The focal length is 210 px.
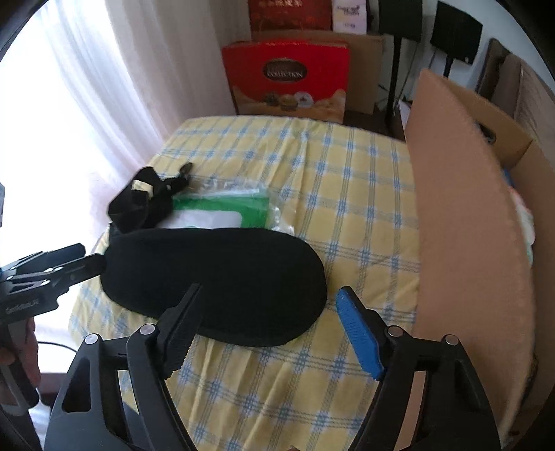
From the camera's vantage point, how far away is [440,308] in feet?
0.349

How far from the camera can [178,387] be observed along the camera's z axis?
131 mm

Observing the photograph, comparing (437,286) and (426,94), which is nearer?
(437,286)

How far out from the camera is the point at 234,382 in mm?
132

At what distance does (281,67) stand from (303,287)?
1.746 ft

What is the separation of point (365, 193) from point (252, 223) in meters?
0.119

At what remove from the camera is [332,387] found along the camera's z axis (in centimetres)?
12.5

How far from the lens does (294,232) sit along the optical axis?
19.2cm

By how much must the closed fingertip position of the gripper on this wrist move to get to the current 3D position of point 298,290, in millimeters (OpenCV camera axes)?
(18, 7, 21)

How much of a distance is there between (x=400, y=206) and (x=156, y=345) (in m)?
0.229

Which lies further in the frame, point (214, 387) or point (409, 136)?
point (409, 136)

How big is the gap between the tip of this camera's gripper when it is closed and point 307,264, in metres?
0.040

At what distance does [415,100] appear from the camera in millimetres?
195

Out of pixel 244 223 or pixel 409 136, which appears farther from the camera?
pixel 409 136

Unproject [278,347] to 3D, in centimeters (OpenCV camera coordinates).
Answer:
(0.5, 8.8, 14.5)

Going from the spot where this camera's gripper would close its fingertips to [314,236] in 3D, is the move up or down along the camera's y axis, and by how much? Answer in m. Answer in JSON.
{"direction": "up", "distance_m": 0.032}

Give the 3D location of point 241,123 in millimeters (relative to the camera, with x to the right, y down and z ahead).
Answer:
(-45, -158, 286)

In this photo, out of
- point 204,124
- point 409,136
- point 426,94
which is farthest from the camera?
point 204,124

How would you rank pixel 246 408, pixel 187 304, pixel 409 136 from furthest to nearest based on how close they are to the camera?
pixel 409 136 → pixel 246 408 → pixel 187 304

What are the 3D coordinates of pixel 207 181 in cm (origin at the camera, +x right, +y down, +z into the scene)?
(-7.4, -5.7, 23.4)

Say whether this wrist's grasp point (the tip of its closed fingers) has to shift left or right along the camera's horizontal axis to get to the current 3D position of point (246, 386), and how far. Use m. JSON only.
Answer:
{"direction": "left", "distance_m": 0.020}

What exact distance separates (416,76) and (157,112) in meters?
0.997

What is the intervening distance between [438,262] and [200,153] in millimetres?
294

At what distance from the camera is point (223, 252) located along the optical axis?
0.541 ft

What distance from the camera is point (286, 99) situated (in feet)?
1.692

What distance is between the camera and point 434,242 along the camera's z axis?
0.457 ft

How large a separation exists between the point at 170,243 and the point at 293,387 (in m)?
0.153
